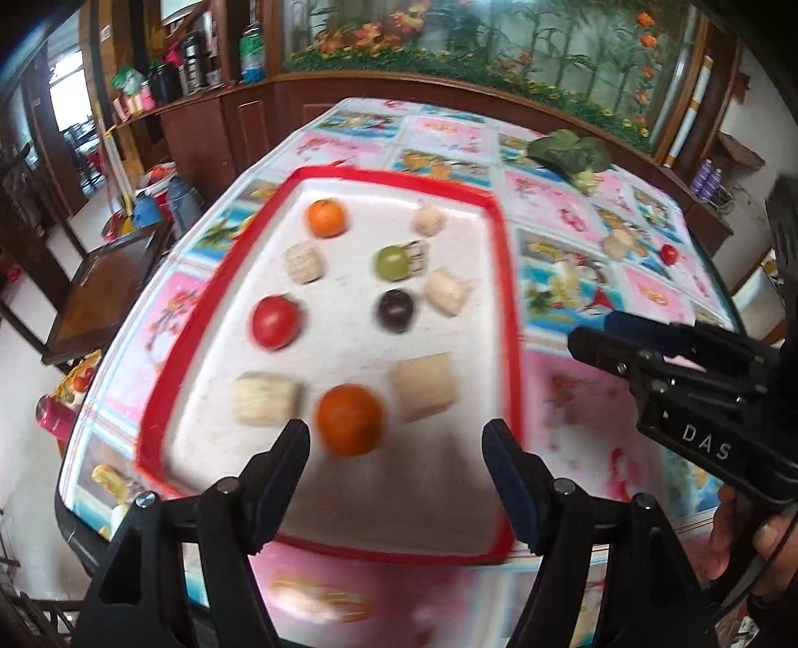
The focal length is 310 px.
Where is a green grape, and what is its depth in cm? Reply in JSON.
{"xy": [392, 264], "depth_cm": 20.5}
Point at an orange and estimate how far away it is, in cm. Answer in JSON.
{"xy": [347, 412], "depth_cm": 13.4}
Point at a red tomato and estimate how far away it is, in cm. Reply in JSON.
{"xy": [275, 316], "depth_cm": 16.6}
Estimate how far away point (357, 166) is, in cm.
31.9
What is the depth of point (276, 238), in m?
0.238
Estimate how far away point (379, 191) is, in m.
0.273
